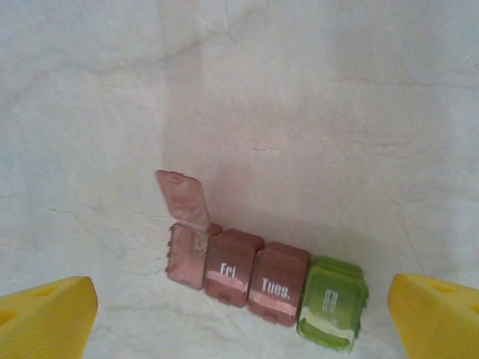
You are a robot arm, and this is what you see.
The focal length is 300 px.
**Determine the left-right offset of the green box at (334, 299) from the fingertips. Report lengths in centimeters.**
4.7 cm right

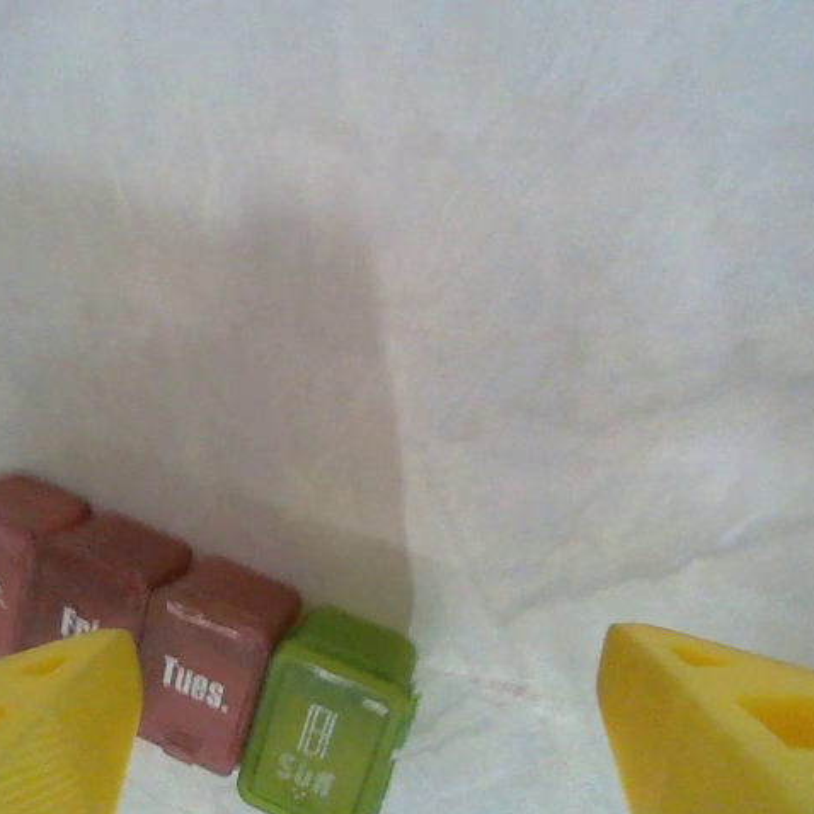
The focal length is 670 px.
**Determine the left-right offset of the green end box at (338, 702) from the fingertips. Report lengths in centimeters.**
0.5 cm left

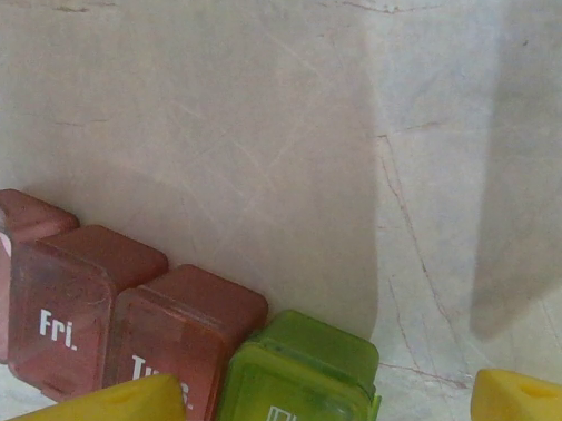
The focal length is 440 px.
**Determine the left-right offset of the green box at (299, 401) from the fingertips. Report lengths in centimeters.**
0.5 cm left

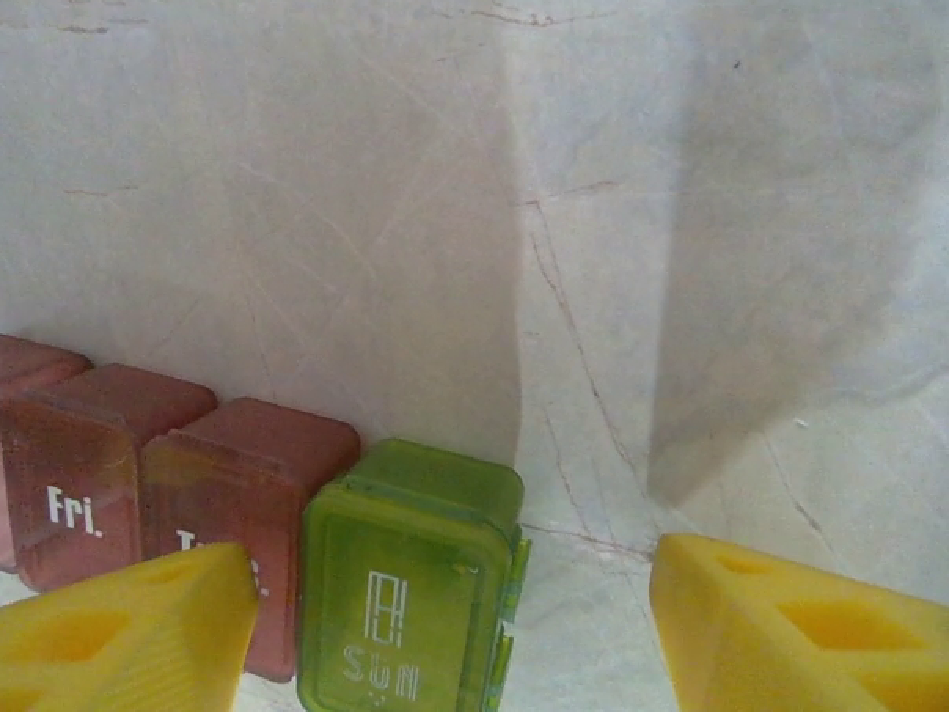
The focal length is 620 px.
**Determine the left-right offset of the green box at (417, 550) from the fingertips. Report lengths in centimeters.**
0.4 cm left

